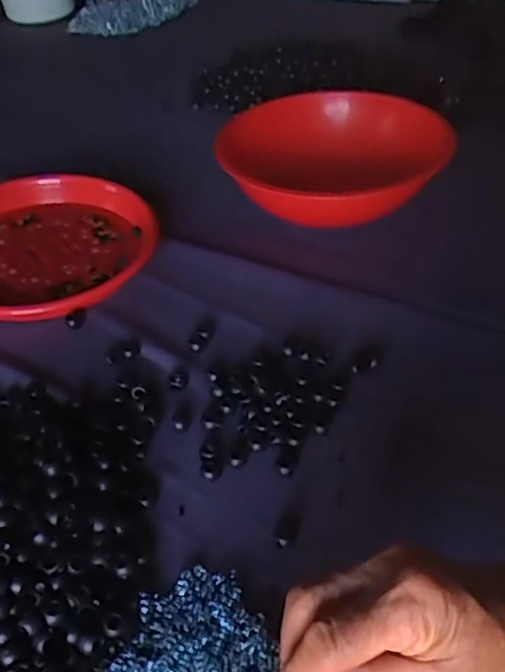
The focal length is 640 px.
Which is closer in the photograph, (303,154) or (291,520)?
(291,520)

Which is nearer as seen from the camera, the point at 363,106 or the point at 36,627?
the point at 36,627

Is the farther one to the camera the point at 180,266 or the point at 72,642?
the point at 180,266

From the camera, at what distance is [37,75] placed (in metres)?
1.020

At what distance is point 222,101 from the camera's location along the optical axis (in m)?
0.936

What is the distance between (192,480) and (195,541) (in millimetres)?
50

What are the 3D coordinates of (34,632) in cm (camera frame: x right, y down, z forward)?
(-12.6, 17.0, 35.0)

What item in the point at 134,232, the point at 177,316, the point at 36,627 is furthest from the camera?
the point at 134,232

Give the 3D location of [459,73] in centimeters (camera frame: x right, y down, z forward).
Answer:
(31.9, -40.4, 103.0)

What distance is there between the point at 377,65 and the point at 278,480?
0.753m

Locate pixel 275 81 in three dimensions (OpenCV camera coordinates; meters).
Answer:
(0.031, -0.355, 0.921)

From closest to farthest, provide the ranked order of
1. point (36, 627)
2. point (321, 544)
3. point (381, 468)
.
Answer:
point (36, 627) → point (321, 544) → point (381, 468)

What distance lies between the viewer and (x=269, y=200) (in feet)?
2.130

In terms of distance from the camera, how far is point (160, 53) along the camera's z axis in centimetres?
106.1

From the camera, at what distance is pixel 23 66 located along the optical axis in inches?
41.71

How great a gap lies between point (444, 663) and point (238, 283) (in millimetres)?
418

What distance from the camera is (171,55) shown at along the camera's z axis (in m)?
1.047

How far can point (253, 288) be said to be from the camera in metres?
0.613

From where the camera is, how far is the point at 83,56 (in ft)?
3.455

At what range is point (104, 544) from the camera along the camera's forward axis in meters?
0.392

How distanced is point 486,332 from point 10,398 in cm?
41.5

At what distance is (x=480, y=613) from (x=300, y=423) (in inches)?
9.67

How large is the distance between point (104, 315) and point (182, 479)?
204 mm
